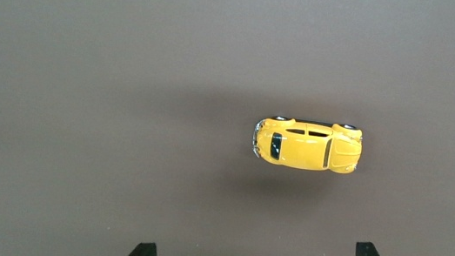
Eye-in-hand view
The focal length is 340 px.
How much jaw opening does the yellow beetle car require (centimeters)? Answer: 4.7 cm.
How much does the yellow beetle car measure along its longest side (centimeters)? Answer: 10.8 cm.
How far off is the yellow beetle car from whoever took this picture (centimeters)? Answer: 32.1 cm.
